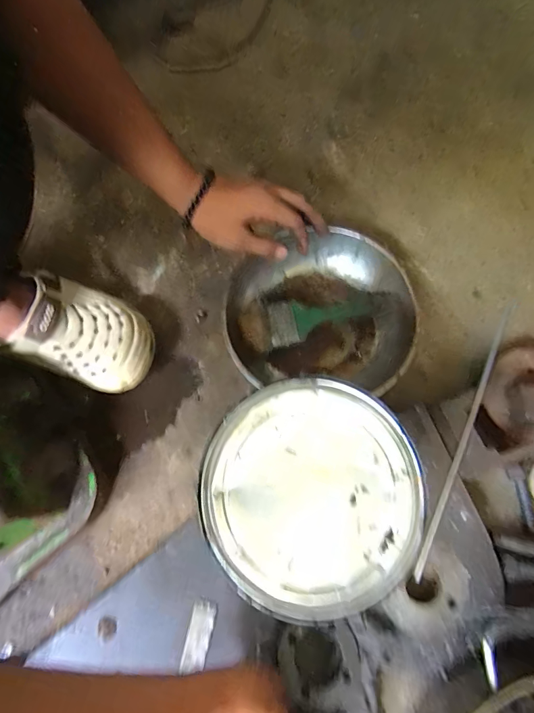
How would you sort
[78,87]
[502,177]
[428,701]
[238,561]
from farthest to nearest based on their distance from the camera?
[502,177] > [428,701] > [78,87] > [238,561]

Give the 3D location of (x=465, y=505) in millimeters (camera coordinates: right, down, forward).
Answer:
(227, 171, 433)

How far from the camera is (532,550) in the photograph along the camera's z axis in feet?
1.42

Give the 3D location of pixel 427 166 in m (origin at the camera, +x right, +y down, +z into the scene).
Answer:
(0.271, -0.320, 0.638)

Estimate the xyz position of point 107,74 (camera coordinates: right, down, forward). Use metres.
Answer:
(-0.128, -0.225, 0.302)

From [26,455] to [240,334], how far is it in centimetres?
27.3

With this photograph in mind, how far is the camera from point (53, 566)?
430mm

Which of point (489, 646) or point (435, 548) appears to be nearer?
point (489, 646)

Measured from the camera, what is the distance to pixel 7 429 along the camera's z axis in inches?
15.50

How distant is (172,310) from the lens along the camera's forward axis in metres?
0.55

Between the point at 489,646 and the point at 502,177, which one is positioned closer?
the point at 489,646

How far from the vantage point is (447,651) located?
1.312ft

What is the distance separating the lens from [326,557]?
0.26 m

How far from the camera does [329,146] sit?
66.8 centimetres

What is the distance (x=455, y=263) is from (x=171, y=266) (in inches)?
16.94

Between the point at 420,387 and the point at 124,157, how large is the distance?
0.44 metres

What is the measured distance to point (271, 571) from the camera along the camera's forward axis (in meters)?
0.25

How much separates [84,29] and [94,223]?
1.247 ft

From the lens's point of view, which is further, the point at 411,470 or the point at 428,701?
the point at 428,701

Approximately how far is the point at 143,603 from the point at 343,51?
99.7cm

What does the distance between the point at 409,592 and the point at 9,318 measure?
54.2 centimetres

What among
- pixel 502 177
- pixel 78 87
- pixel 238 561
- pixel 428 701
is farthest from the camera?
pixel 502 177

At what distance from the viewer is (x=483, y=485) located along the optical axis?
0.48m
